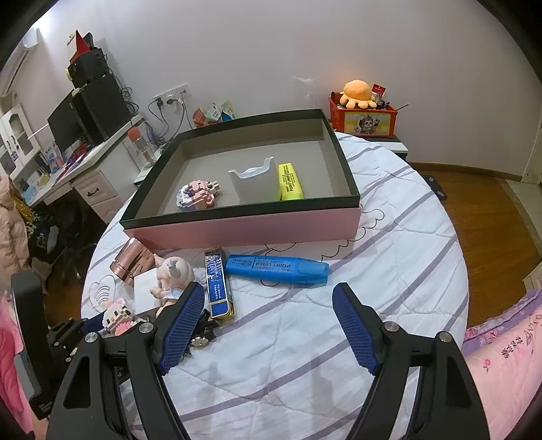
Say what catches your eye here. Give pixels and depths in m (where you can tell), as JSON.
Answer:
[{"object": "pink box", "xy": [244, 230], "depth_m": 0.216}, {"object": "yellow highlighter", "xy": [290, 181], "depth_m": 0.262}, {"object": "round-looking bed", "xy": [305, 338], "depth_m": 0.161}, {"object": "pink pillow", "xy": [505, 359]}, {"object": "blue highlighter", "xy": [278, 269], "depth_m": 0.196}, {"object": "red toy crate", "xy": [369, 118], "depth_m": 0.832}]

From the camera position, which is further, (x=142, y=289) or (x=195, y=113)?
(x=195, y=113)

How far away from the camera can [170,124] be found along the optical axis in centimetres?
110.5

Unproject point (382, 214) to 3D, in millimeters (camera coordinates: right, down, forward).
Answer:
(139, -21, 225)

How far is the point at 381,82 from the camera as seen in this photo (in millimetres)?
822

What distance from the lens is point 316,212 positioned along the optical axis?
0.190 m

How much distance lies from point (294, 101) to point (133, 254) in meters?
1.135

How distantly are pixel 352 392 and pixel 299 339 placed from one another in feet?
0.224

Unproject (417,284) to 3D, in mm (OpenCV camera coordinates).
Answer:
(149, 52, 164)

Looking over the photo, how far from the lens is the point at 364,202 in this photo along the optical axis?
24.2 centimetres

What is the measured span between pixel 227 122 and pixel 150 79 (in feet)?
3.541

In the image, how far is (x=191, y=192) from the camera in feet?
0.919

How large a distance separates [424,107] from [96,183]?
1977 mm

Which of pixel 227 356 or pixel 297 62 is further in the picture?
pixel 297 62

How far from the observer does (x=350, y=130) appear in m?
0.903

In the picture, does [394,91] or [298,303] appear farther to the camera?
[394,91]

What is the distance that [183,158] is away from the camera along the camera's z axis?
0.379 m

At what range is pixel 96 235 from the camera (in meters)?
1.447
